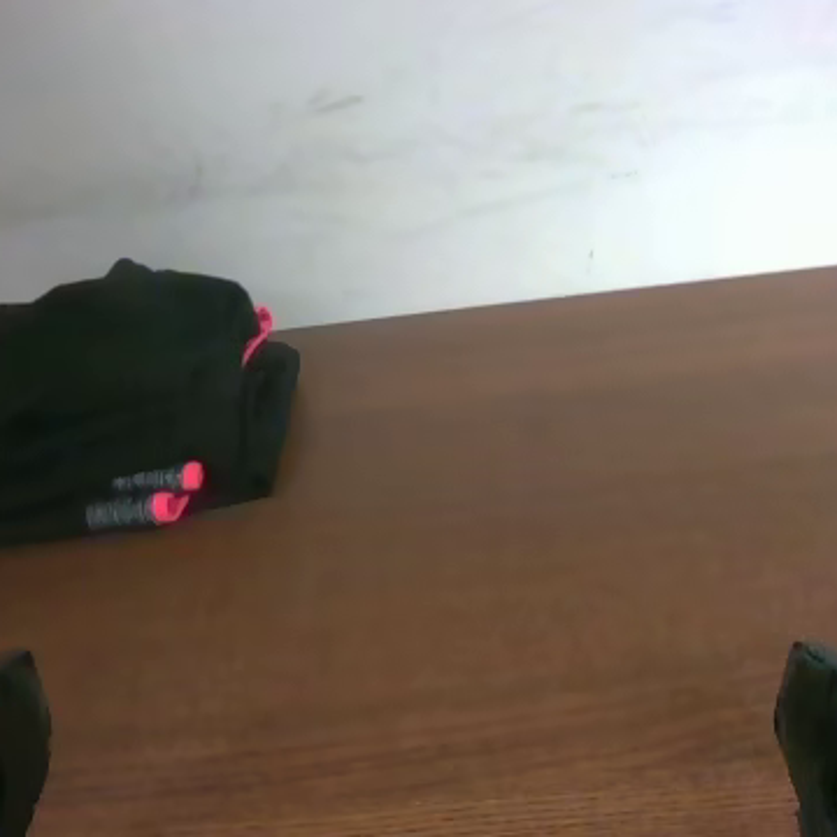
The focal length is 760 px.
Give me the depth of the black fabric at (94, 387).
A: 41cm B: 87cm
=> A
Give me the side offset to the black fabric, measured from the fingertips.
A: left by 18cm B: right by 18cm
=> A
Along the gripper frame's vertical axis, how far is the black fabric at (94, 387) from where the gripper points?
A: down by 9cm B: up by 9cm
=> A
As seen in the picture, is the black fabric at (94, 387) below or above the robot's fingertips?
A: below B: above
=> B
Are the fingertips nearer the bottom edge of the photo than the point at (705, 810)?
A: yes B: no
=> B
